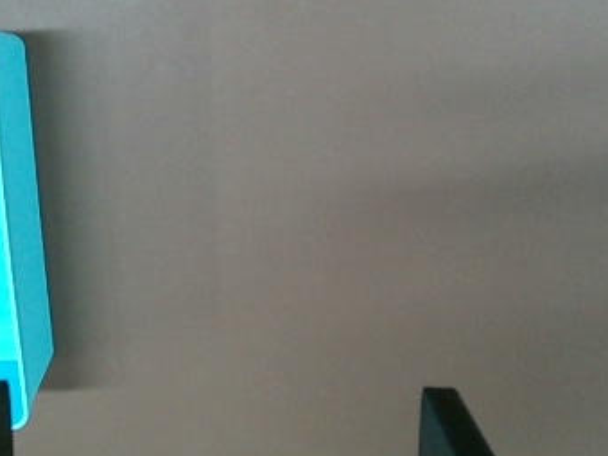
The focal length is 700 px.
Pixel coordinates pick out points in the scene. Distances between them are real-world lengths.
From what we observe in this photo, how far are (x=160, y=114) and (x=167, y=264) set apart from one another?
138mm

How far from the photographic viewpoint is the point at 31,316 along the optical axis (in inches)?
22.98

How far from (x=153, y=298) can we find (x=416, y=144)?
0.276m

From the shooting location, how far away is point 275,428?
0.685 meters

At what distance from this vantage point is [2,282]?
632 millimetres

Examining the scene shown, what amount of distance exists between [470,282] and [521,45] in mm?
215

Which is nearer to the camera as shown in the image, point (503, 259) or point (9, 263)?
point (9, 263)

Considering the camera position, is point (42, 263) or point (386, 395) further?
point (386, 395)

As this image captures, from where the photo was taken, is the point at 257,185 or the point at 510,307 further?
the point at 510,307

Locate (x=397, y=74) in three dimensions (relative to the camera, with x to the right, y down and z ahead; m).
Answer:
(0.079, -0.132, 0.593)

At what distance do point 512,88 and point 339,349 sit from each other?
28.1cm

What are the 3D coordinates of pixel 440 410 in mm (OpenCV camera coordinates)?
(27, 36, 143)

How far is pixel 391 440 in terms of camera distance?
694 mm

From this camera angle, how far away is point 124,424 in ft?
2.221

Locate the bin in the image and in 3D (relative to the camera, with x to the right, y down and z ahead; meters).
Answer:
(20,192), at (-0.233, -0.029, 0.556)

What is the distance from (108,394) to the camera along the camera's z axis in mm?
667

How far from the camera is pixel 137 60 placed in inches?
22.75

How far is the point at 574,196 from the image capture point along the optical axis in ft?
2.072
